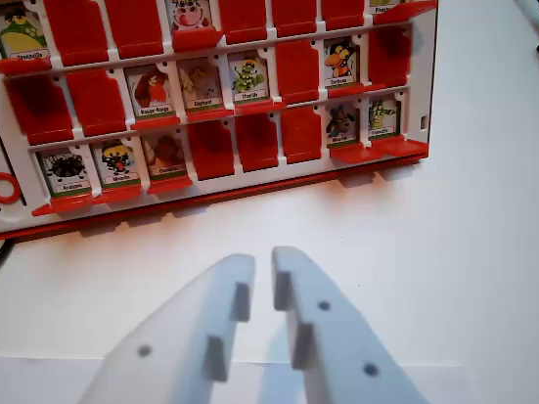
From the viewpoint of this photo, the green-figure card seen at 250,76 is 21.7 cm away.
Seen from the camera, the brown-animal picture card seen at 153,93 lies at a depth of 21.2 cm.
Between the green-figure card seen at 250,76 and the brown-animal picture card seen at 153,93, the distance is 6.3 cm.
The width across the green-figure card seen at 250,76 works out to 2.3 cm.
